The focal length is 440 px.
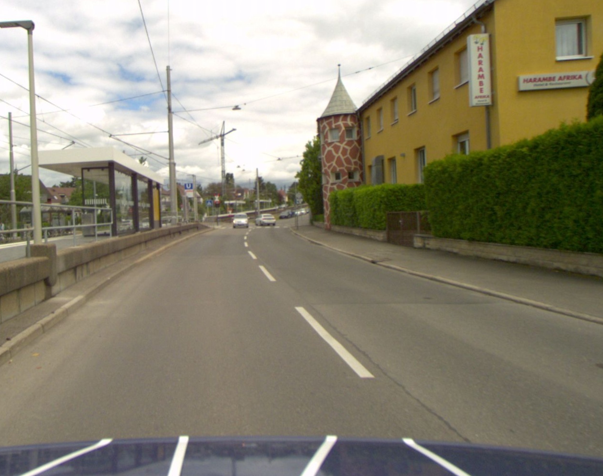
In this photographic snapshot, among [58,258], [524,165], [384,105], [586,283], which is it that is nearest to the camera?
[58,258]

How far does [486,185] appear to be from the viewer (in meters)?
13.0

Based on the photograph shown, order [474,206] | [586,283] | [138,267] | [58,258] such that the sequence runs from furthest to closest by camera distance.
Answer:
[474,206], [138,267], [586,283], [58,258]

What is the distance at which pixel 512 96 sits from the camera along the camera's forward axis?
1713 cm

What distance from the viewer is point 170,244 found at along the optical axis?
2054cm

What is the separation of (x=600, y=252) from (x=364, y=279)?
436 centimetres

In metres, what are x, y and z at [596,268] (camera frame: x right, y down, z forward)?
(5.34, 0.54, 10.25)

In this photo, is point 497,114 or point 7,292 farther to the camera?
point 497,114

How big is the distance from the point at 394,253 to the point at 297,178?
101ft

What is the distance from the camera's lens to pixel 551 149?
10.6 metres

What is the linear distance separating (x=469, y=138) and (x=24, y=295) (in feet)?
59.6

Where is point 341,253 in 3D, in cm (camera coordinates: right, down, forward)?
(130, 58, 1844)

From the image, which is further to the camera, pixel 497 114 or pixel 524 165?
pixel 497 114

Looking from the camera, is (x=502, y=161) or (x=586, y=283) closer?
(x=586, y=283)

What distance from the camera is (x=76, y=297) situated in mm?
7538

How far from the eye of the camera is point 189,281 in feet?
34.4

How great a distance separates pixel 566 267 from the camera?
10953mm

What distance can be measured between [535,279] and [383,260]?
475 cm

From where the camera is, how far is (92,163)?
37.9ft

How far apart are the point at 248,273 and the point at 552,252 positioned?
676cm

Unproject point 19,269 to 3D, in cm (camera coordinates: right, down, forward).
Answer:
(-442, 52, 602)

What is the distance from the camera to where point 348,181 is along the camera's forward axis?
32300 millimetres

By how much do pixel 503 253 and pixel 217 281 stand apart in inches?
288
